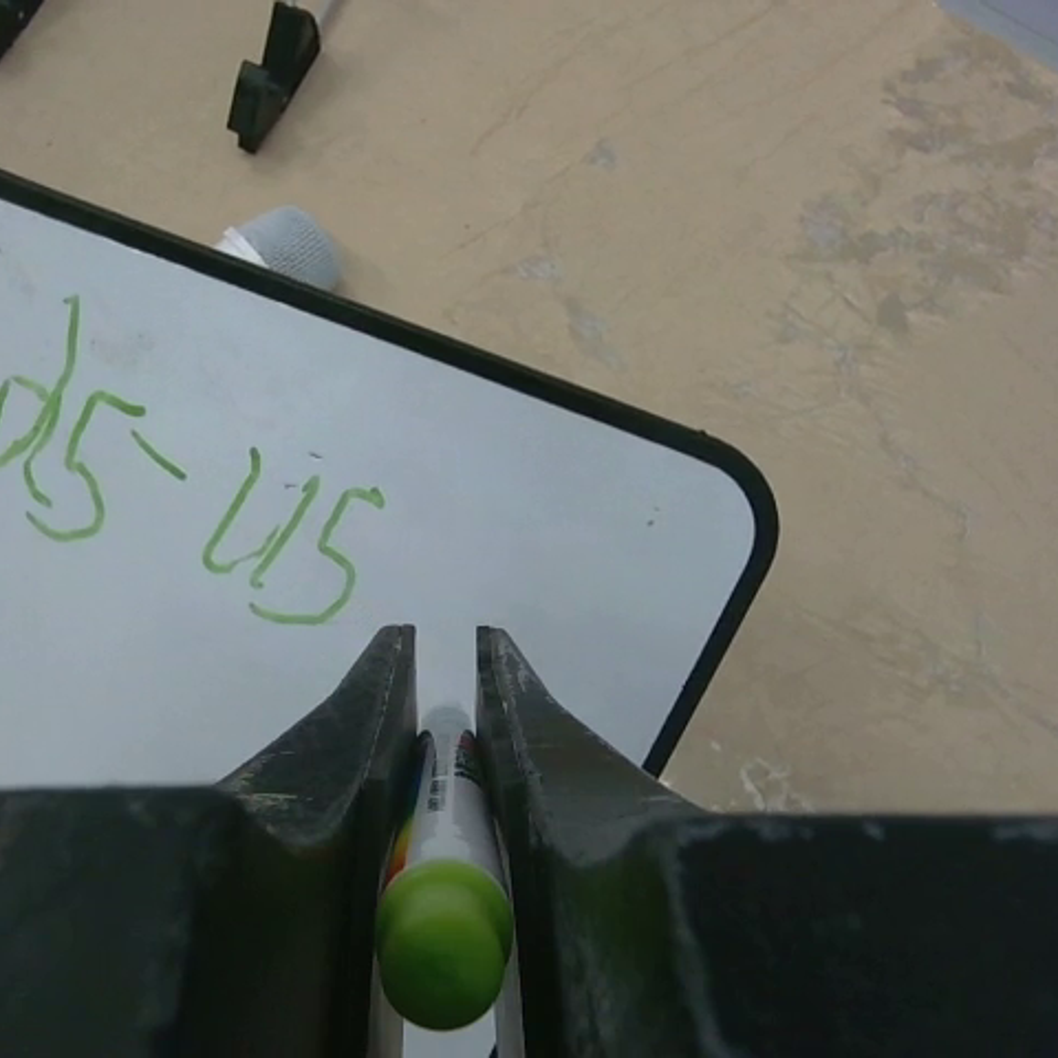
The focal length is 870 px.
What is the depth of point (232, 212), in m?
0.413
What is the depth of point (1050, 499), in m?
0.369
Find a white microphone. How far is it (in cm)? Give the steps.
Pixel: (285, 241)
Endpoints: (244, 224), (339, 260)
Apparent size = √((339 - 244)² + (260 - 224)²) = 102 px
Real size ≈ 4.2 cm
Distance from the camera = focal length × real size / apparent size = 870 × 4.2 / 102 = 35.8 cm
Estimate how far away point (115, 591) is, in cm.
23.2
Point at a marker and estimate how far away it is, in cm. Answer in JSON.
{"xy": [446, 909], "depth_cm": 7.3}
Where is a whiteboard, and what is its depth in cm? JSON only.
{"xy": [109, 490], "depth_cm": 22.5}
